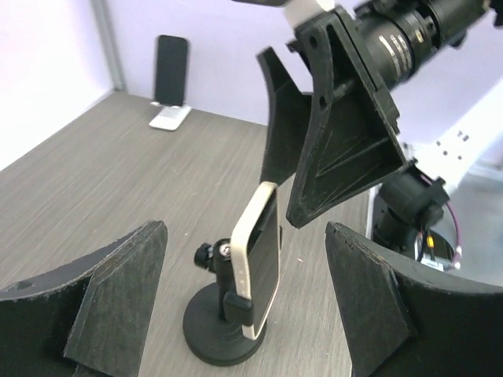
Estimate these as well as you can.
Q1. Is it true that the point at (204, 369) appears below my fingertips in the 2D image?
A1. yes

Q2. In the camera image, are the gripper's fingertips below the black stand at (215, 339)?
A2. no

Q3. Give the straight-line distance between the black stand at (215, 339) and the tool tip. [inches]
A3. 11.4

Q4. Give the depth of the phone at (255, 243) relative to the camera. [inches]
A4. 8.8

